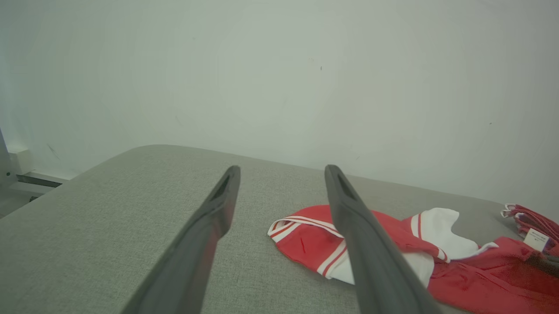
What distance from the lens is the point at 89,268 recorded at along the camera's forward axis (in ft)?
0.676

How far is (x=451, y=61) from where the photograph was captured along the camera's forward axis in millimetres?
587

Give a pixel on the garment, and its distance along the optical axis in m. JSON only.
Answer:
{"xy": [314, 241], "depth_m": 0.262}

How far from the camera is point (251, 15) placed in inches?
22.01

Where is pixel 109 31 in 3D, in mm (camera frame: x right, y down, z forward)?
(-483, -380, 565)

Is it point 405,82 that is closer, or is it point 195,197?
point 195,197

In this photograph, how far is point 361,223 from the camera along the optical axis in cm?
7.4

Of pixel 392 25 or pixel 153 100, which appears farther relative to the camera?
pixel 153 100

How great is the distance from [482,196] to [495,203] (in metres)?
0.176

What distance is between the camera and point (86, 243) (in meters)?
0.230

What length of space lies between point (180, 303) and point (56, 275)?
0.256 meters

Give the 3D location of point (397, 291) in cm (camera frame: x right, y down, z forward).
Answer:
(3.1, 3.4, 5.4)

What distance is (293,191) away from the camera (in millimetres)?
395

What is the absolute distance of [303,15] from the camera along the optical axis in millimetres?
558

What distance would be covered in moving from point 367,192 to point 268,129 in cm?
35.6

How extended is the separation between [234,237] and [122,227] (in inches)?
5.59

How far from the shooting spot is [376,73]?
1.983 feet

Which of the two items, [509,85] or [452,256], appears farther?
[509,85]
